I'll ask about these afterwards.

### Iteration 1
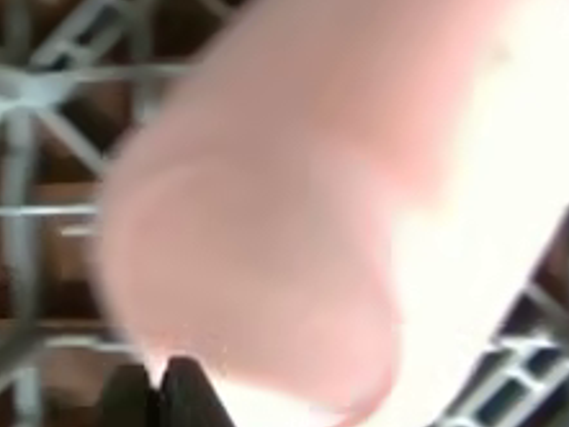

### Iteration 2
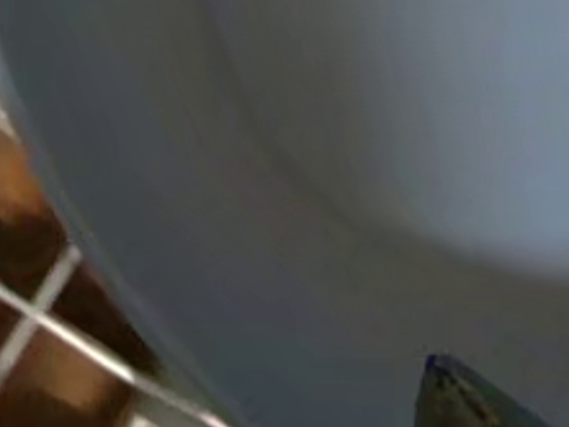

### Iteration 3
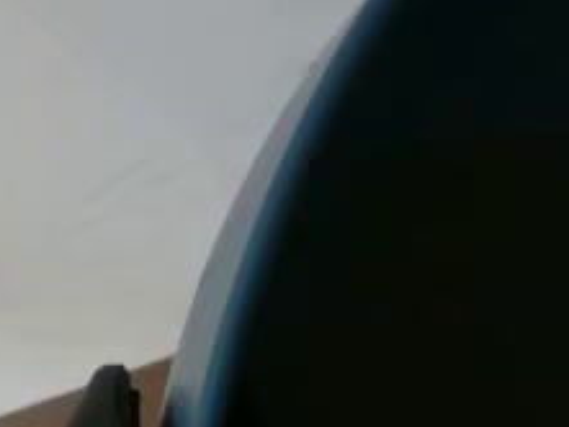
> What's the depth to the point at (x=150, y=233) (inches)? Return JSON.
{"value_in": 19.0}
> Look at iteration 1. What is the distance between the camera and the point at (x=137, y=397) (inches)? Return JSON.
{"value_in": 3.3}
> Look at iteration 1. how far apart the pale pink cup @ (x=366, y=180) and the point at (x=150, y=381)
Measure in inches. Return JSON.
{"value_in": 1.8}
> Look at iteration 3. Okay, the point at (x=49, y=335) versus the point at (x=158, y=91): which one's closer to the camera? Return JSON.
{"value": "point at (x=158, y=91)"}
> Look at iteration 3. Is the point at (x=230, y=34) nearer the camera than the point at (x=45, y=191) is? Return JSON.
{"value": true}
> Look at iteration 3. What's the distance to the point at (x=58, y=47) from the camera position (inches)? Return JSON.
{"value_in": 14.2}
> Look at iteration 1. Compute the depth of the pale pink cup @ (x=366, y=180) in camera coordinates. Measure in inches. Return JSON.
{"value_in": 4.7}
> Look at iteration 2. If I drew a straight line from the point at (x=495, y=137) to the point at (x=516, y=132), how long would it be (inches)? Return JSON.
{"value_in": 0.2}
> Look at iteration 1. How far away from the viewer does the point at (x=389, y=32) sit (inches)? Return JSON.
{"value_in": 5.3}
